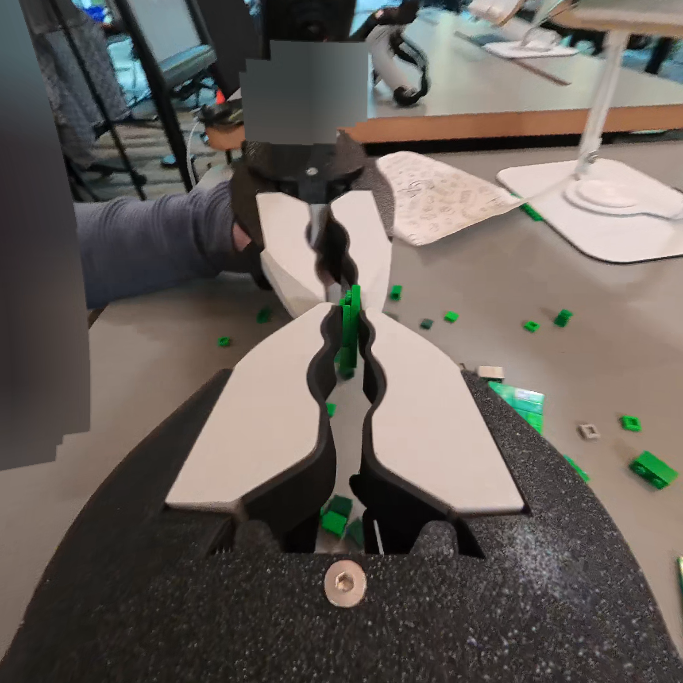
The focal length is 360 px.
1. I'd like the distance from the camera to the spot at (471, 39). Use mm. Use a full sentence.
Seen from the camera, the spot at (471, 39) lies at a depth of 1033 millimetres.
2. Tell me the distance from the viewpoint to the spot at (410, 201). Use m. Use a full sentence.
The spot at (410, 201) sits 0.403 metres from the camera.
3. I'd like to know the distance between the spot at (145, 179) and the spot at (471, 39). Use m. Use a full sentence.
The distance of the spot at (145, 179) from the spot at (471, 39) is about 2.310 metres.
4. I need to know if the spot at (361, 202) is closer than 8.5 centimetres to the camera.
No
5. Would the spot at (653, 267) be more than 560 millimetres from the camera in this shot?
No
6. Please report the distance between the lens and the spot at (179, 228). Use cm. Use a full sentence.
The spot at (179, 228) lies at roughly 28.2 centimetres from the camera.
